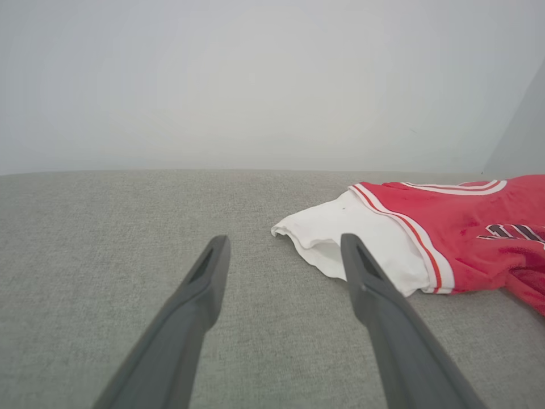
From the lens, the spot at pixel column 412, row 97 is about 0.49 metres away.
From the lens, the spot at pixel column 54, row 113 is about 0.39 metres away.
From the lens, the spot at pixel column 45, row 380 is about 0.16 metres away.
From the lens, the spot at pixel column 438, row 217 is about 0.26 metres away.
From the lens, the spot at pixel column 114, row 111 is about 0.40 metres away.
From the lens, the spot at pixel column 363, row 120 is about 0.49 metres away.
